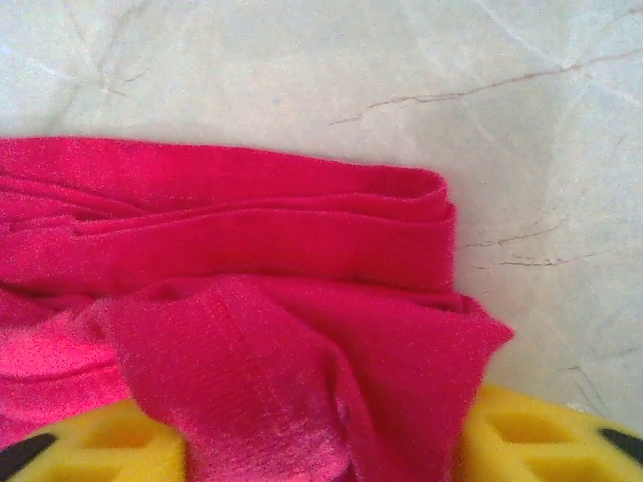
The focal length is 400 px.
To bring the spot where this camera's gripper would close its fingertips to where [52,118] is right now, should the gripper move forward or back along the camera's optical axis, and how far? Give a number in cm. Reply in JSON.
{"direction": "forward", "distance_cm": 2.3}

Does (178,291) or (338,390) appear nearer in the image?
(338,390)

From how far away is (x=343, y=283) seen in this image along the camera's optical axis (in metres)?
0.081

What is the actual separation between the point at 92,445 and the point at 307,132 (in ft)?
0.238

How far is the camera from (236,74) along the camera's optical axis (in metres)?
0.093

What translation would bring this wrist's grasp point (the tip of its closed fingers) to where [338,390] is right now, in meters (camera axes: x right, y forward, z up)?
(0.002, -0.031, 0.012)

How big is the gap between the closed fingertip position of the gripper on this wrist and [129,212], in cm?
6.5

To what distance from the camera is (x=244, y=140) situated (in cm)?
9.7

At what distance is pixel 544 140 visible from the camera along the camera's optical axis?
75mm

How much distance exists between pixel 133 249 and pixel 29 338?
0.119 feet

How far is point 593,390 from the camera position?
8.4 centimetres

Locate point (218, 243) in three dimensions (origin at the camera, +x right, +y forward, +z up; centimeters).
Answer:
(-2.2, 8.9, 0.0)

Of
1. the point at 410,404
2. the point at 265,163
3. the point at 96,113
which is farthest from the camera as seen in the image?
the point at 96,113

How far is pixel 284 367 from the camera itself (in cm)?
6.2

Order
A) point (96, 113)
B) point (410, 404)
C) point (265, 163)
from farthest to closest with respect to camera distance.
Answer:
point (96, 113), point (265, 163), point (410, 404)

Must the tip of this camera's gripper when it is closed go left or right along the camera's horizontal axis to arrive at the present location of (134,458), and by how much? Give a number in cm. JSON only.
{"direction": "left", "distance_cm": 2.9}

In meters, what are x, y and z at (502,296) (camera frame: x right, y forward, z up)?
(0.040, 0.085, -0.012)

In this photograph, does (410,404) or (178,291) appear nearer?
(410,404)

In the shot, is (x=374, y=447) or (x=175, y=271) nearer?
(x=374, y=447)

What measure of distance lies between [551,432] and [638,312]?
0.034 meters

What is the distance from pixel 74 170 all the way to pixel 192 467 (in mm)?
83

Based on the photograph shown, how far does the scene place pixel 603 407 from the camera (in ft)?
0.274

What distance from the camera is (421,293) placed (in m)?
0.081

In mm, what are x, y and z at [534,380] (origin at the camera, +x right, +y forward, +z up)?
(49, 87, -31)

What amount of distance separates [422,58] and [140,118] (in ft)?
0.242

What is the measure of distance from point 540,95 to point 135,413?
0.312 feet

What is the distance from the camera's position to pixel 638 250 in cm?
7.5
